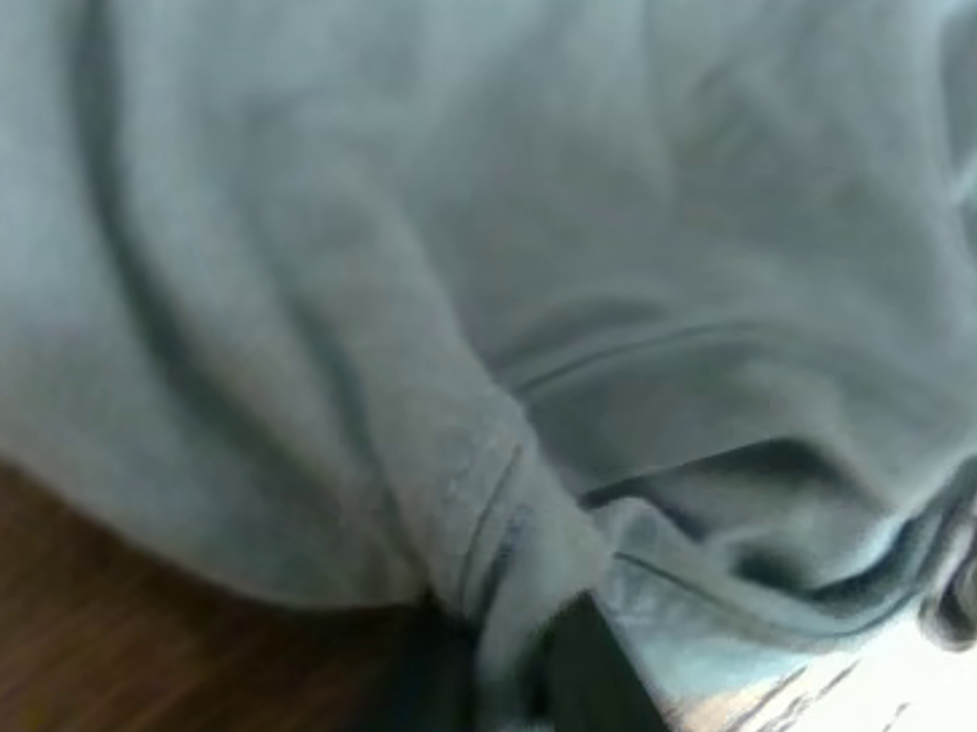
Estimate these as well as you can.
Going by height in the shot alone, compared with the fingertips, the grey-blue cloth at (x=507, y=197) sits higher.
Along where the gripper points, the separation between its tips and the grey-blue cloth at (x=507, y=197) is 0.046 meters.
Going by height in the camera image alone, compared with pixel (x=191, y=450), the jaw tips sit lower.
